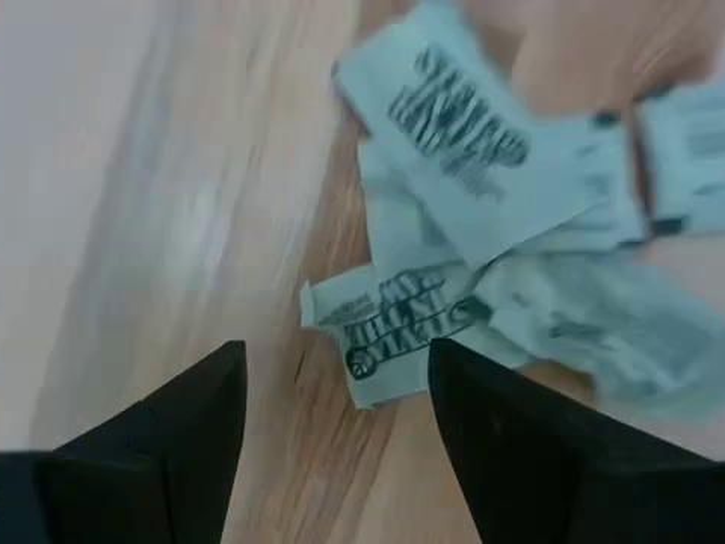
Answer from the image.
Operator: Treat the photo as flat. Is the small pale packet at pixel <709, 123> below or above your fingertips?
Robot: Above.
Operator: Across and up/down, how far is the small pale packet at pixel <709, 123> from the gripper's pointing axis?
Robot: Right 0.082 metres, then up 0.051 metres.
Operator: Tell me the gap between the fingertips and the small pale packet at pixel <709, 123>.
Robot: 0.098 metres.
